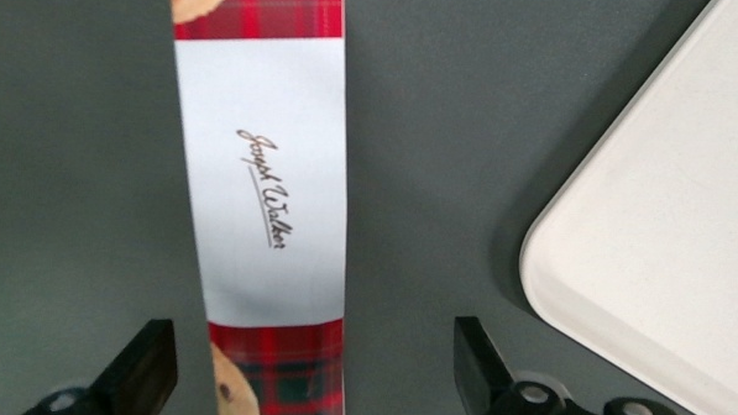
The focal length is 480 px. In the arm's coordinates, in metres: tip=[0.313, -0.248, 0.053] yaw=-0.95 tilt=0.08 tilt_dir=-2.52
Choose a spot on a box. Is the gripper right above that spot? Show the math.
Box: at (258, 17)
Spot straight below the gripper: (310, 319)
Offset right in the image ≈ -0.006 m
Offset up in the image ≈ 0.096 m
Image right, in the arm's axes = (cos(yaw), sin(yaw)) = (cos(-0.95), sin(-0.95)) = (0.582, -0.813)
Image up, in the arm's axes = (-sin(yaw), cos(yaw)) = (0.813, 0.582)
Move = offset right × image right + offset up × image up = -0.006 × (0.582, -0.813) + 0.096 × (0.813, 0.582) = (0.075, 0.061) m
New position = tip + move = (0.313, -0.248) + (0.075, 0.061) = (0.388, -0.187) m
Length of the move = √(0.075² + 0.061²) = 0.097 m
Lined up (within 0.02 m)? 0.097 ≥ 0.02, so no
